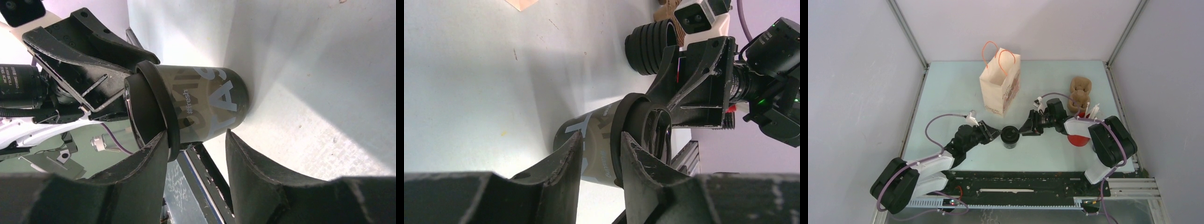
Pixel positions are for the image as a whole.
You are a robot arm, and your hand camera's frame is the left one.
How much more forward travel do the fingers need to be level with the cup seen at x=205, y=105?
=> Roughly 0.028 m ahead of the tips.
